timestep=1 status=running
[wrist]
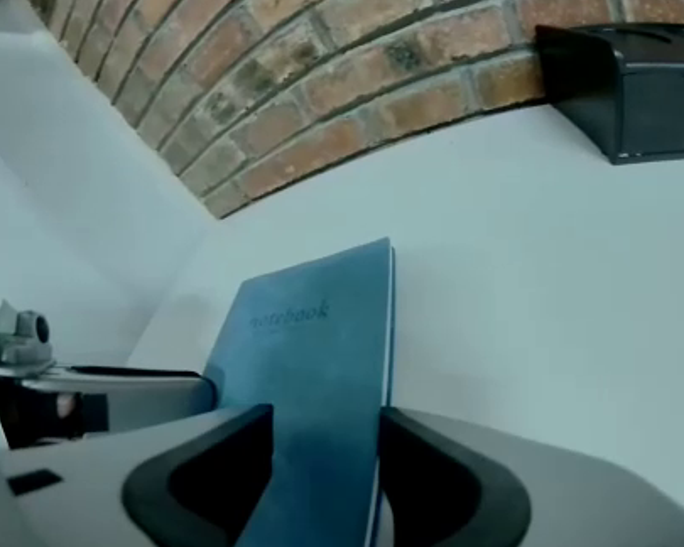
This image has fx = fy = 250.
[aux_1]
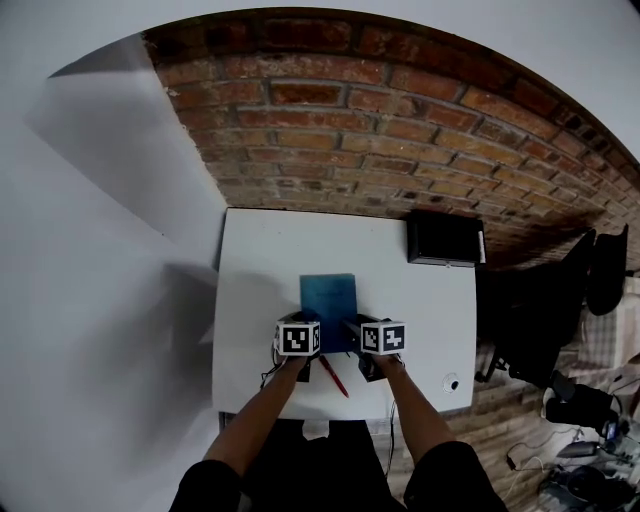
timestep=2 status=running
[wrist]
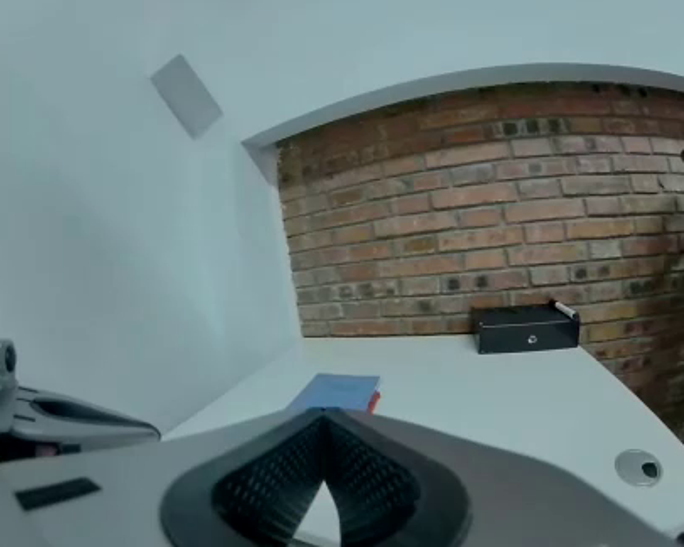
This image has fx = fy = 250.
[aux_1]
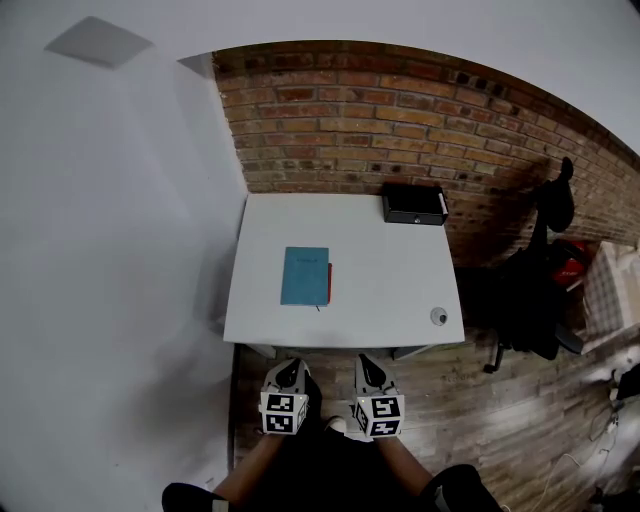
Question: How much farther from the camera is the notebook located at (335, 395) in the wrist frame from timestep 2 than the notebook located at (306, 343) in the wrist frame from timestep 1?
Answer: 32 cm.

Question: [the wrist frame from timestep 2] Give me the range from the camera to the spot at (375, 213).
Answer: 75 cm.

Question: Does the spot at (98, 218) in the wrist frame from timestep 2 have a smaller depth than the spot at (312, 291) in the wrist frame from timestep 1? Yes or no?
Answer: No.

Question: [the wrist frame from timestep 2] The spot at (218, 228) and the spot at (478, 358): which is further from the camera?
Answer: The spot at (218, 228).

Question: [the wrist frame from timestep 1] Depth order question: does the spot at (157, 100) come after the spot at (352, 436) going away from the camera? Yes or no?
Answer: Yes.

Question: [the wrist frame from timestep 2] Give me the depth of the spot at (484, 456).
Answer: 6 cm.

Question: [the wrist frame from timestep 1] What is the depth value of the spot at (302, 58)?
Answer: 24 cm.

